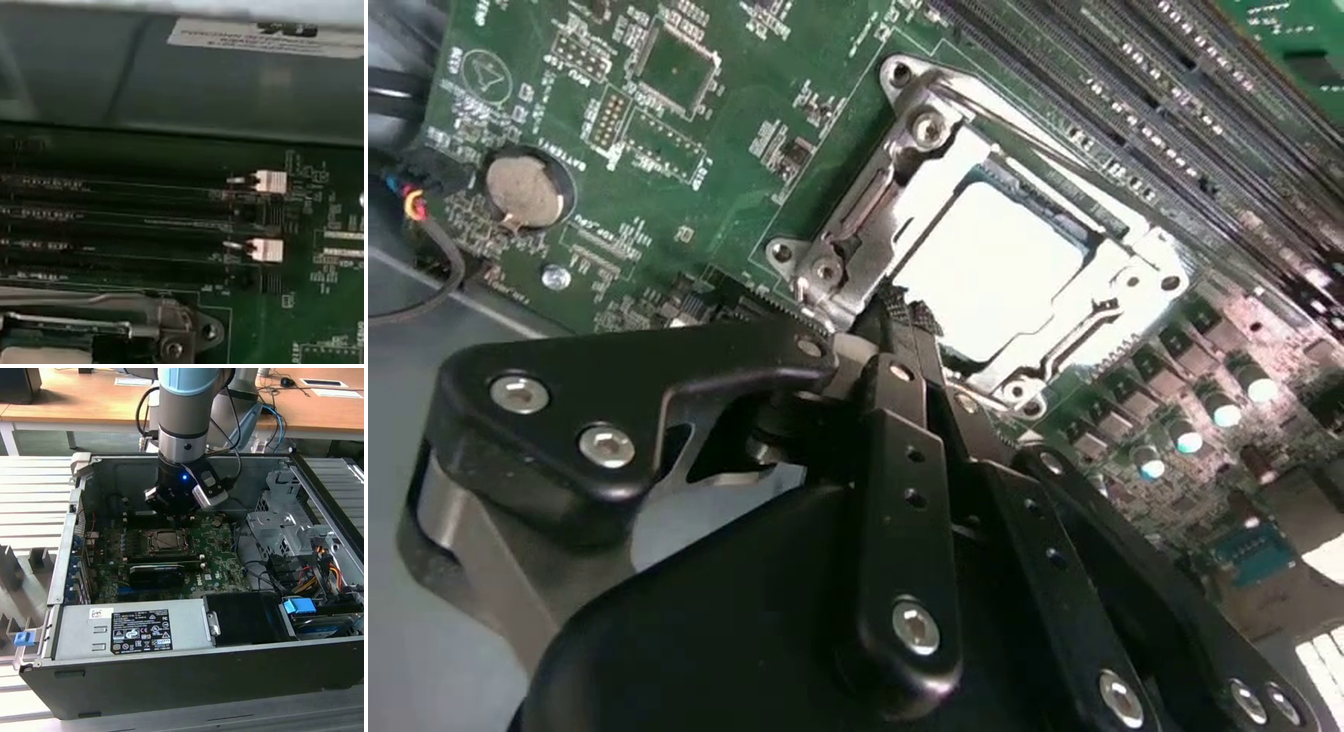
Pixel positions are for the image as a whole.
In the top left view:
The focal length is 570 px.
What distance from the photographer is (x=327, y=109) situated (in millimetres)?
142

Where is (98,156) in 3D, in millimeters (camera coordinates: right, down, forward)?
(-28, -8, 185)

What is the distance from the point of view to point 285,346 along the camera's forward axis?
19.7 centimetres

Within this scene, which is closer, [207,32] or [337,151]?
[207,32]

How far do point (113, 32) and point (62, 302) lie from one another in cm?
12.0

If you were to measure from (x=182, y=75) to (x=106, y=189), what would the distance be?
83mm

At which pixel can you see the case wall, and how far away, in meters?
(61, 79), 0.117 meters

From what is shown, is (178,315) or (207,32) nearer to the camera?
(207,32)

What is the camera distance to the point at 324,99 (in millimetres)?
130

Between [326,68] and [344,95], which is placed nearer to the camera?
[326,68]

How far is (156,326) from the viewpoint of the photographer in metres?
0.183

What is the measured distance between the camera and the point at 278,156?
198 millimetres

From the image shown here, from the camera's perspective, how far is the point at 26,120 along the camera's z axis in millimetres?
180

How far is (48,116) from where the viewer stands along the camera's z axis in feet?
0.547

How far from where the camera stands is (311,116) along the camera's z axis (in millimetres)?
152

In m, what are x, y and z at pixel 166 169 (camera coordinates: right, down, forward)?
(-0.005, -0.004, 0.189)

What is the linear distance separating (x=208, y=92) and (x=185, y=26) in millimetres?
47
